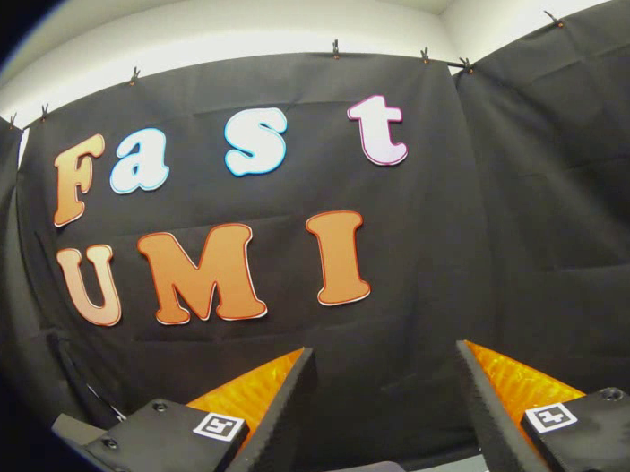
Input: I want to know how far the point at [534, 283] is from the camera. I need it in m. No need to be exact. Just the number.
Output: 0.88
Input: For this image, determine the depth of the point at [347, 256]. I need it in m. No need to be exact. Just the number.
Output: 0.92
Input: What's the distance from my viewpoint to the point at [496, 52]? I need it in m. No need to be exact. Just the number.
Output: 0.81
Input: What's the depth to the point at [537, 326]? I need it in m. No need to be exact. Just the number.
Output: 0.86
Input: What is the distance between the camera and the point at [427, 441]? I need it in m. No need to be exact. Just the number.
Output: 0.92
Input: From this vantage point, how far off is the point at [191, 208]? I need it in m. No need to be exact. Just the number.
Output: 0.84
Input: Give the depth of the point at [598, 185] relative to the camera. I need it in m. No need to be exact. Just the number.
Output: 0.59
